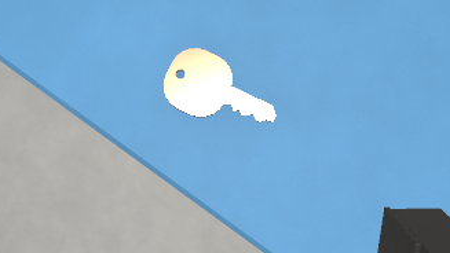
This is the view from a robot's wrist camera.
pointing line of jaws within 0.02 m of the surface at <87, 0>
No.

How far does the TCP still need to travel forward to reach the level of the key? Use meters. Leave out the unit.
0.12

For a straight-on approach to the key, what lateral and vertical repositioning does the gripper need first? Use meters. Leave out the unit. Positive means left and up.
[-0.03, 0.01]

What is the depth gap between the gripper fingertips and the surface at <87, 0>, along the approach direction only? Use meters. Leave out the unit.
0.14

